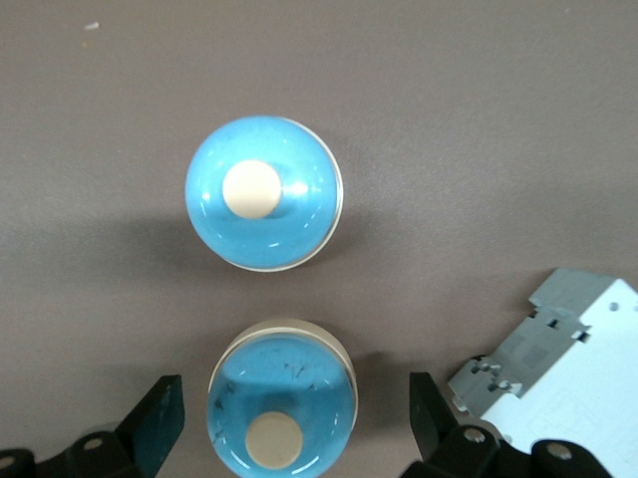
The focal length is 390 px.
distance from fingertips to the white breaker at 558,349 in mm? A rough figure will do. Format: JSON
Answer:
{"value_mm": 103}
